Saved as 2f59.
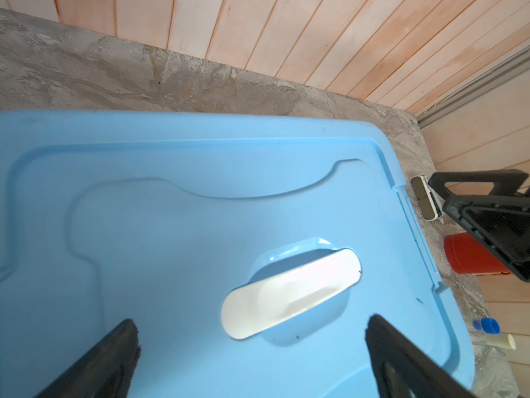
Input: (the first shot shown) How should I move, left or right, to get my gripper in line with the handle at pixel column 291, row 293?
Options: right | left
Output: right
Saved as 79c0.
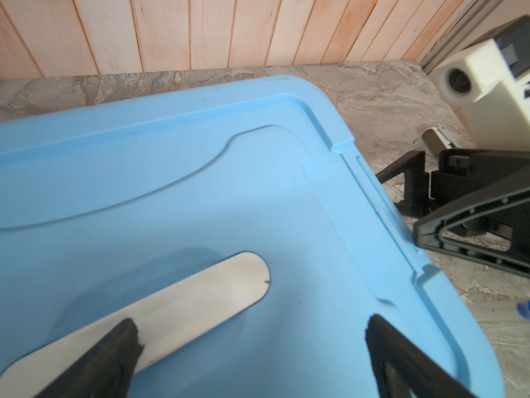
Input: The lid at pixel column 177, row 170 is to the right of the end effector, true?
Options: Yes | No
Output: No
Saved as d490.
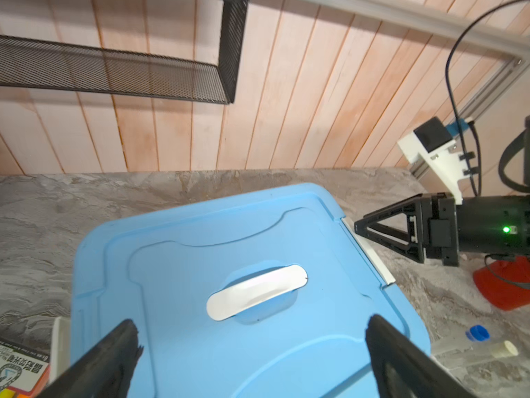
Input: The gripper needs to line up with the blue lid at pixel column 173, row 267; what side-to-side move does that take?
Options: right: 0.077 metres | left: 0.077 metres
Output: left: 0.077 metres
